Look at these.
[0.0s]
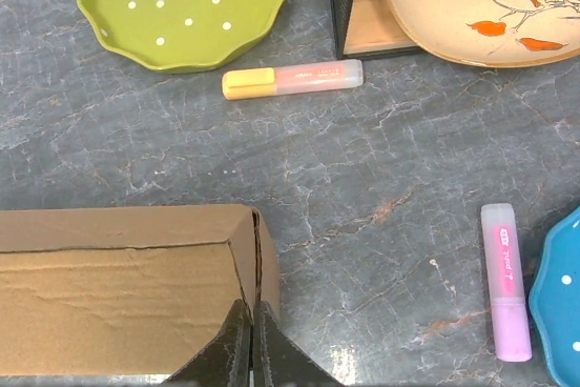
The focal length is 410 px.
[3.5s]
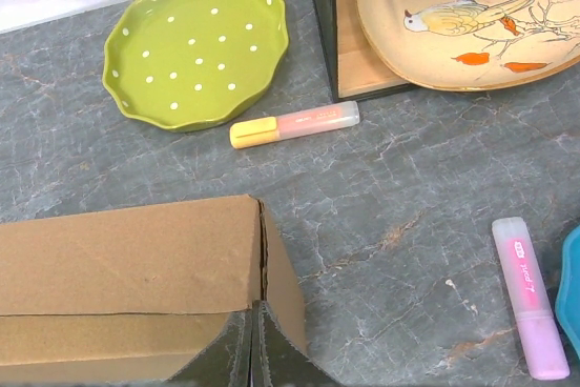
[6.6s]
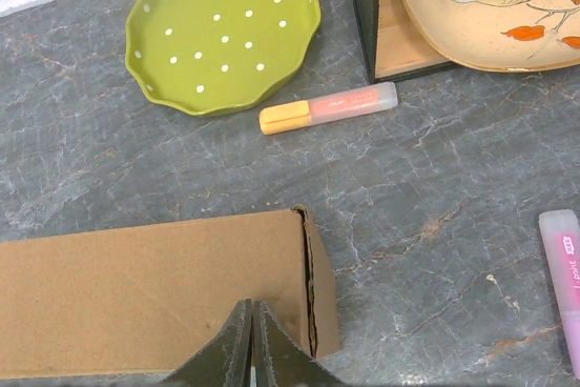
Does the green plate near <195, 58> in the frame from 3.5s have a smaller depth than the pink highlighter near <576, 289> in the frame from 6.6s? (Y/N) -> N
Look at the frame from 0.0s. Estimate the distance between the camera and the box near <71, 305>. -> 14.9 cm
